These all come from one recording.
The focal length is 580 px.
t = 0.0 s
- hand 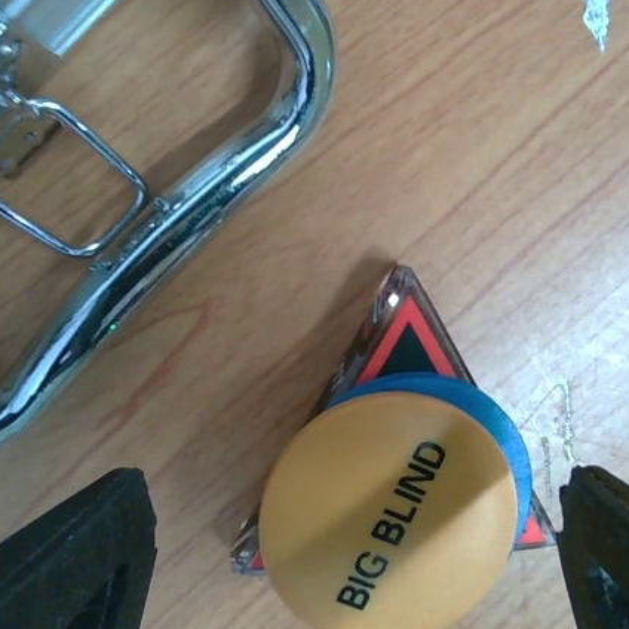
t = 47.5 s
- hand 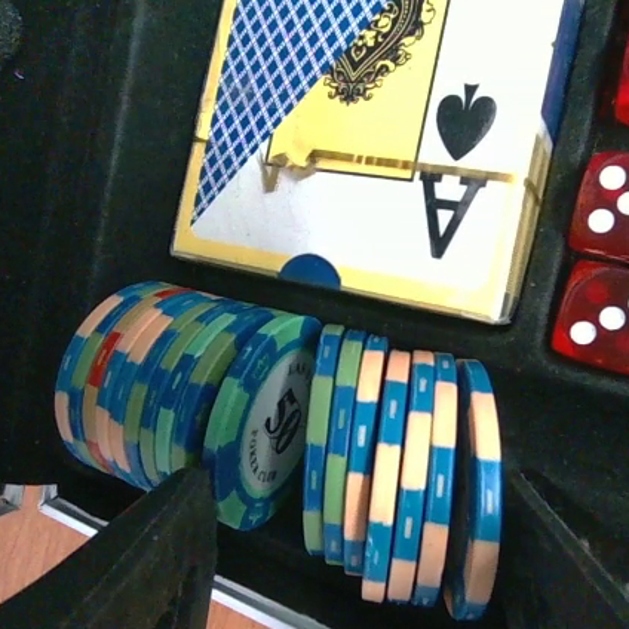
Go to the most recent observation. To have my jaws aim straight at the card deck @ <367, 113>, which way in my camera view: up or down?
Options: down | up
up
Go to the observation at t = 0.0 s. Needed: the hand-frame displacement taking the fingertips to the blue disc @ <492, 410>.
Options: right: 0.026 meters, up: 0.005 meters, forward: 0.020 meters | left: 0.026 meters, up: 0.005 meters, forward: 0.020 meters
right: 0.026 meters, up: 0.005 meters, forward: 0.020 meters
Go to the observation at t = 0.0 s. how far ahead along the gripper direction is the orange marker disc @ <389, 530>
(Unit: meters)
0.006 meters
